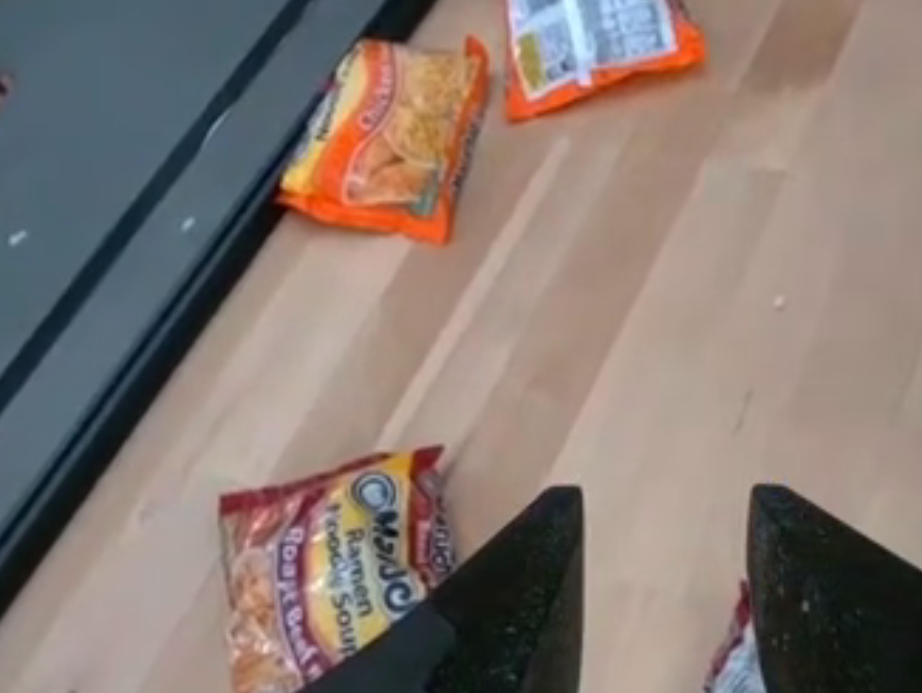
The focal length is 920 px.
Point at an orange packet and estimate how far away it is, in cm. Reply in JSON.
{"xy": [377, 168], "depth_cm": 52.7}
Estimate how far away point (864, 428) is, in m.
0.407
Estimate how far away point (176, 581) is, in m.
0.450
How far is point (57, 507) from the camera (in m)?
0.480
